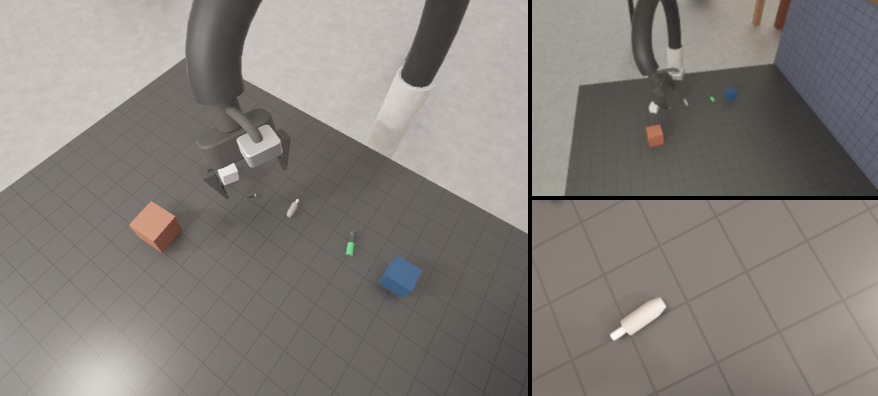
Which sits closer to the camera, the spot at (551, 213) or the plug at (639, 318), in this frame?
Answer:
the plug at (639, 318)
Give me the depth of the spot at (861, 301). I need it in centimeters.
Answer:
17.9 cm
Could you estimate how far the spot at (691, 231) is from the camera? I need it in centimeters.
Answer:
19.5 cm
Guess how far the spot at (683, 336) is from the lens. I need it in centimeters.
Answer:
18.6 cm
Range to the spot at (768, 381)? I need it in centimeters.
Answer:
17.7 cm
